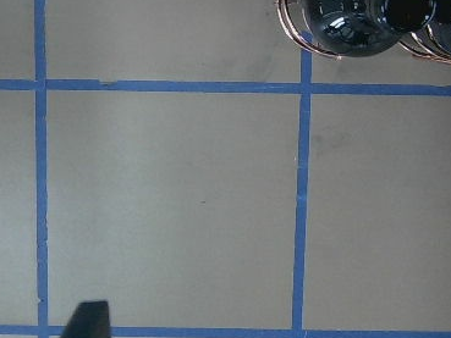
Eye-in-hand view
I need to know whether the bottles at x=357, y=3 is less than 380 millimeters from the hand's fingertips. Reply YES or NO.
YES
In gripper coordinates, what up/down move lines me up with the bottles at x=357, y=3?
up: 99 millimeters
